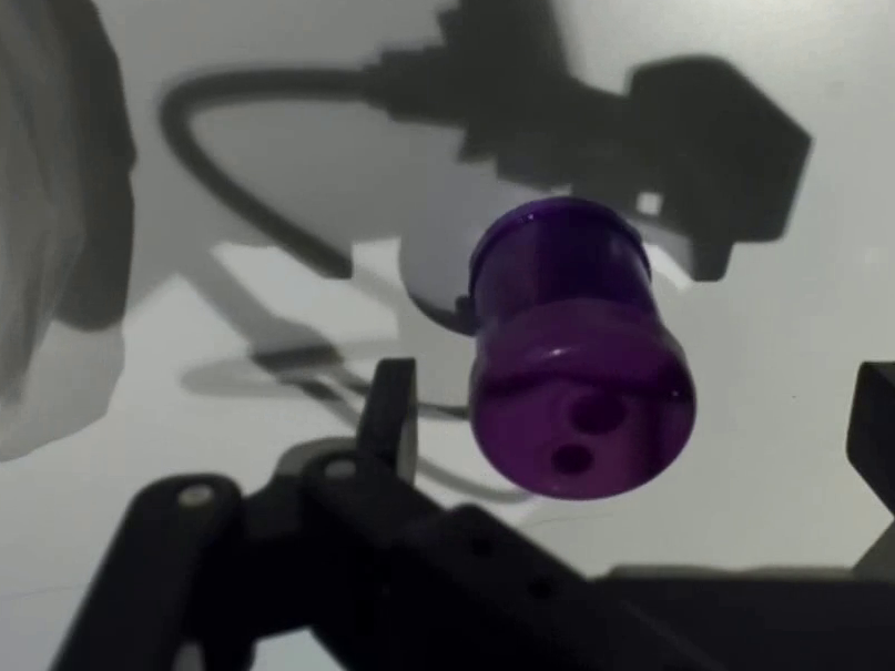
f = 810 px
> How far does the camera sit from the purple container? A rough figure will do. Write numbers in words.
Fifteen centimetres
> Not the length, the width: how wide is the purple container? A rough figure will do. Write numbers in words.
Four centimetres
